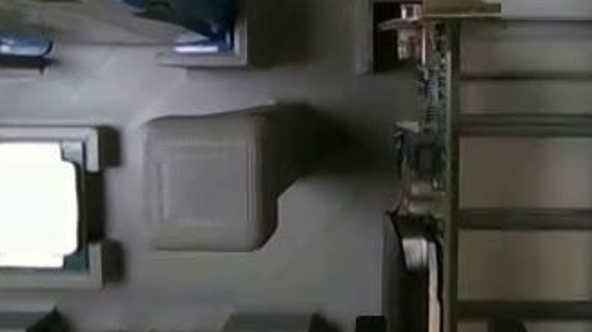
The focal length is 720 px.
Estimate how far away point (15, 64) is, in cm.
28.5
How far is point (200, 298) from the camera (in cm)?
29.9
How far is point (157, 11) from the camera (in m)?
0.21
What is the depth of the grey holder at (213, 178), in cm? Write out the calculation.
Actual size: about 3.0 cm
Edge pixels: (218, 116), (224, 251)
Apparent size = sqrt((224 - 218)^2 + (251 - 116)^2) = 135 px
Distance = focal length * actual size / apparent size = 720 * 3.0 / 135 = 16.0 cm
